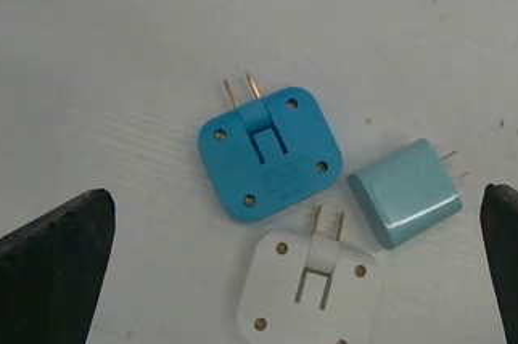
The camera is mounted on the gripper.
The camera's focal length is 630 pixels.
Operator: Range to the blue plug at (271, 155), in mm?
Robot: approximately 310 millimetres
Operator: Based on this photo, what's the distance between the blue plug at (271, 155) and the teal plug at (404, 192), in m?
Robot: approximately 0.068 metres
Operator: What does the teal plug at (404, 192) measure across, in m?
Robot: approximately 0.046 metres
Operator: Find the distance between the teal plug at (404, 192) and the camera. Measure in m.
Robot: approximately 0.307 metres
